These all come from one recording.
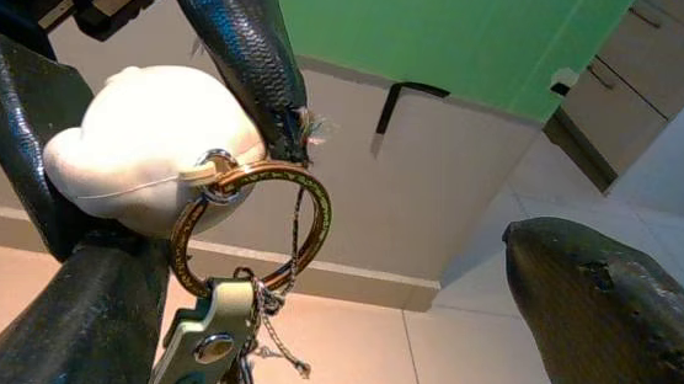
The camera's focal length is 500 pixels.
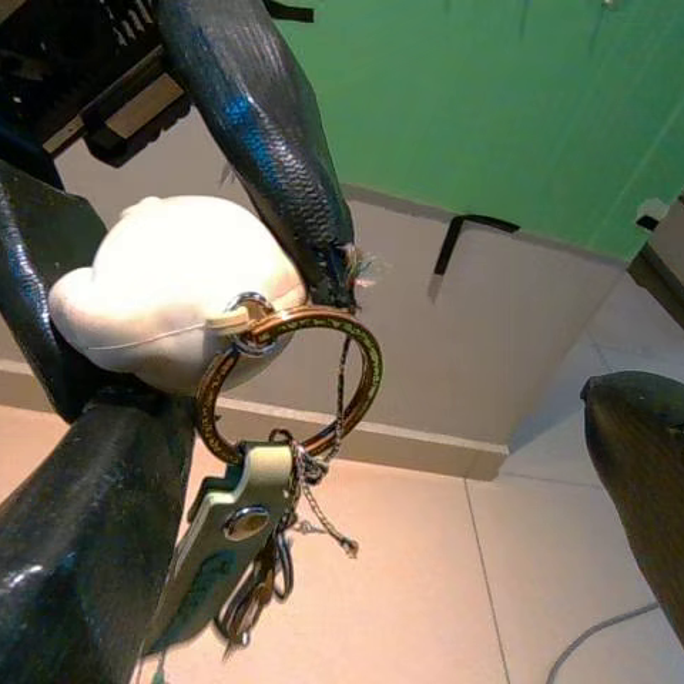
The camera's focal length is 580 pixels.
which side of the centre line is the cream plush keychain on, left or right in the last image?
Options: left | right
left
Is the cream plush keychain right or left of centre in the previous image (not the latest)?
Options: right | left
left
